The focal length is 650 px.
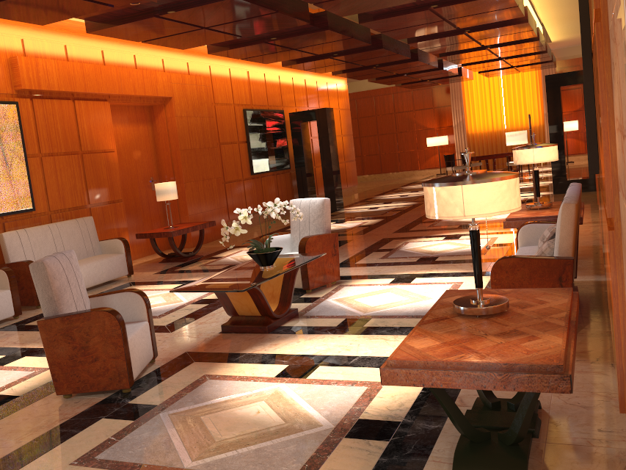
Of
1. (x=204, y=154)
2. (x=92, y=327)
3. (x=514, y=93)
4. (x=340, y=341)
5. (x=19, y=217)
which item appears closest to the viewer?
(x=92, y=327)

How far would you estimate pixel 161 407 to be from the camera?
409cm

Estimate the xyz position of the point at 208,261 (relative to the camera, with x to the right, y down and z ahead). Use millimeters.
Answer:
(-1614, 411, 9964)

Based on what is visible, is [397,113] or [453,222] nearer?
[453,222]

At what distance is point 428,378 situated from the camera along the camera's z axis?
259cm

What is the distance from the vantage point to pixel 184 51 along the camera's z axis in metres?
12.2

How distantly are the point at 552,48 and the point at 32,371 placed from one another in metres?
23.0

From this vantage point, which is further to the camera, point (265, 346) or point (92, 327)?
point (265, 346)

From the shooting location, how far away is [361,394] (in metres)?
3.95

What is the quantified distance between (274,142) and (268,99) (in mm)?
1034

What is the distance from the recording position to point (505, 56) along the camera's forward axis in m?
16.2

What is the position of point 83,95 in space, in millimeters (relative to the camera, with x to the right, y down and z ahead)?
(-3448, -2087, 9653)

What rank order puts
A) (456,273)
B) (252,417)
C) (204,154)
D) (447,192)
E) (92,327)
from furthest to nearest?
(204,154), (456,273), (92,327), (252,417), (447,192)

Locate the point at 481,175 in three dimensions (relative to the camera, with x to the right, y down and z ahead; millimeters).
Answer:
(778, -276, 3016)

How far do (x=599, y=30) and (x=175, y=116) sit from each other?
9847mm

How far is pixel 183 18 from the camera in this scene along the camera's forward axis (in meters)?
7.93

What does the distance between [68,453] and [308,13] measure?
23.6 feet

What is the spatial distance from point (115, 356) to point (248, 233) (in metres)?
8.91

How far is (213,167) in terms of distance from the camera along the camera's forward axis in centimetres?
1267

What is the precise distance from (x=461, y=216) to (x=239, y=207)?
11.1m

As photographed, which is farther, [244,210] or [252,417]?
[244,210]

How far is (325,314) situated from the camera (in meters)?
5.95

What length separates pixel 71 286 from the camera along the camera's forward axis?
15.2 feet
